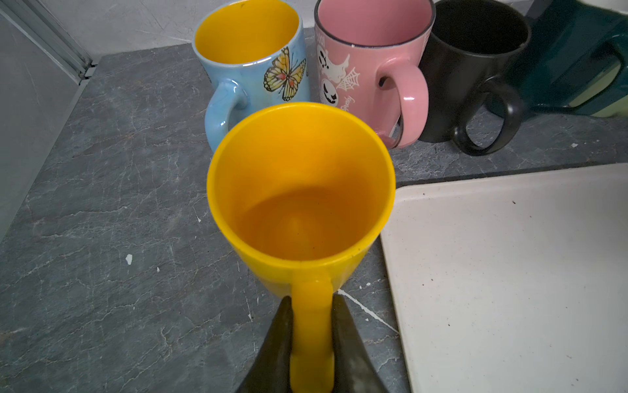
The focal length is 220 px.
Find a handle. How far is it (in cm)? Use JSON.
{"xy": [230, 97], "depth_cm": 15.3}
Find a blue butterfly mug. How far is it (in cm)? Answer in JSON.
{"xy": [249, 38], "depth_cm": 20.2}
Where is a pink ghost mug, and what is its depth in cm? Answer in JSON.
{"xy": [371, 34], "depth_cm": 20.4}
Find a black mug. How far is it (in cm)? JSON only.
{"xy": [480, 33], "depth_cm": 20.5}
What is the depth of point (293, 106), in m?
0.113
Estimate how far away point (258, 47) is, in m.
0.208
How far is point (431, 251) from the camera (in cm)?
19.4
